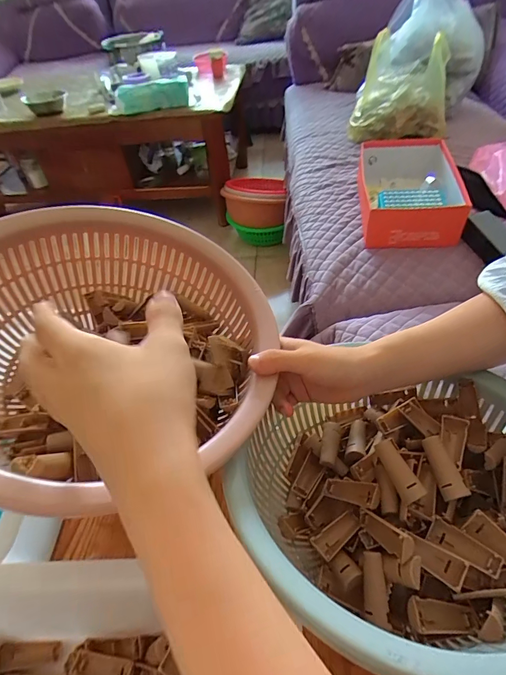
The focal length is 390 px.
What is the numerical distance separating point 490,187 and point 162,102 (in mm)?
1183

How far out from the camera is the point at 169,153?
1887mm

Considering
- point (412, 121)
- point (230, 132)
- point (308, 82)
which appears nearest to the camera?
point (412, 121)

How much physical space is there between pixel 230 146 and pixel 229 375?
5.578 ft

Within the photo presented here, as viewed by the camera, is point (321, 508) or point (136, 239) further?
point (136, 239)

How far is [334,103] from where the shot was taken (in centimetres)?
141.5

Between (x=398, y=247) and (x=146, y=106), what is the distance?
1.13 metres

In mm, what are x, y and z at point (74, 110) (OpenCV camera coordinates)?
(-713, -904, 1539)

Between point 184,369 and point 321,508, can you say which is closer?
point 184,369

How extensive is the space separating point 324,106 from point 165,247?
4.239ft

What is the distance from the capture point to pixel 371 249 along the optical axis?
82.4cm

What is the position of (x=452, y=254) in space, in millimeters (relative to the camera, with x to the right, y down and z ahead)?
(394, -164, 763)

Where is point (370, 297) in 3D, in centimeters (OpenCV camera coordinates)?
(23.5, -8.0, 77.1)

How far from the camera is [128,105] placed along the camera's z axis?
54.02 inches

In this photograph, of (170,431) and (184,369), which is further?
(184,369)

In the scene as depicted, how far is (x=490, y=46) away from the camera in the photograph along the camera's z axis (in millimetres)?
1322

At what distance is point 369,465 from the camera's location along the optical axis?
348 millimetres

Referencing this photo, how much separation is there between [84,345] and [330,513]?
0.27m

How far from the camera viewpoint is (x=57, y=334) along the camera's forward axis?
7.74 inches

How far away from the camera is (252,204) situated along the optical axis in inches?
58.99

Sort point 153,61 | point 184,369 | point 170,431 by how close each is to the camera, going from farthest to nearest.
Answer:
point 153,61 > point 184,369 > point 170,431

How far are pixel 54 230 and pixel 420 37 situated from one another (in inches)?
45.78

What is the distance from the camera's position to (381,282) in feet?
2.55
